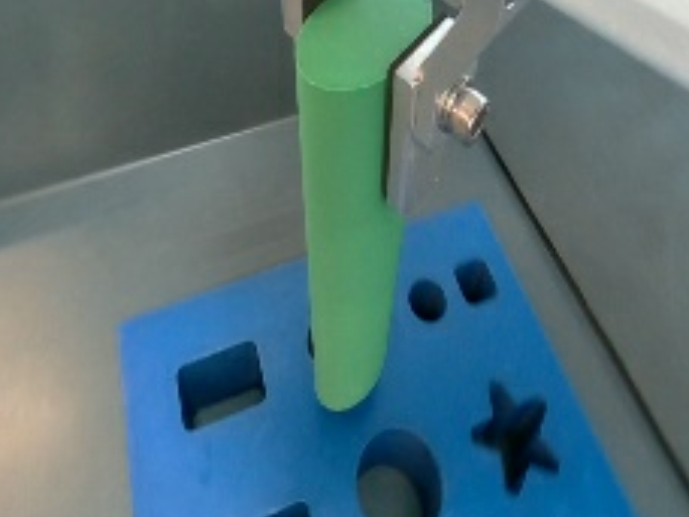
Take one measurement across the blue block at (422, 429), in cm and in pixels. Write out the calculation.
True span ≈ 23.2 cm
Edge pixels: (132, 453), (580, 416)
Apparent span = √((580 − 132)² + (453 − 416)²) = 450 px
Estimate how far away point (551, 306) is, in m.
0.341
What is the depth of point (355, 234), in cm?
14.2
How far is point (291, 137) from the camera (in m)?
0.400
